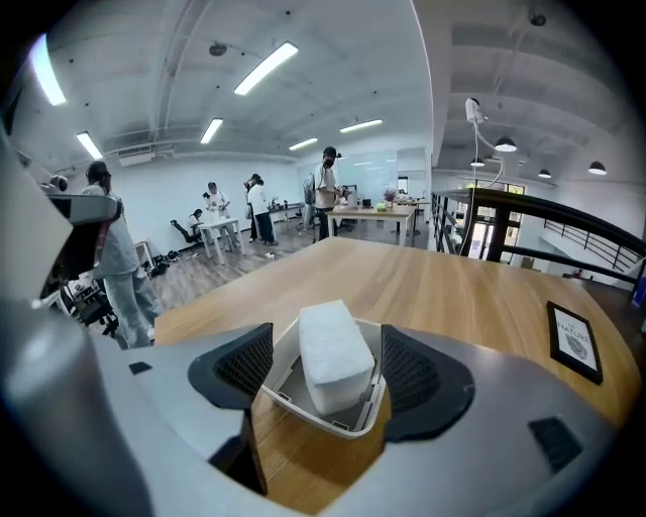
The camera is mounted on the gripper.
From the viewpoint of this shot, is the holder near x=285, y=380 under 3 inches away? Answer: No
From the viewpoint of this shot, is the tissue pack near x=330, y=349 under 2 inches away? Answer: No
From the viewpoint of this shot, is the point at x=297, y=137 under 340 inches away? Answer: Yes
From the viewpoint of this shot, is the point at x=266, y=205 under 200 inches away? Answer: Yes
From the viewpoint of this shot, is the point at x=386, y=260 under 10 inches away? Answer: No
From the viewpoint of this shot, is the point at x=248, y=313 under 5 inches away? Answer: No
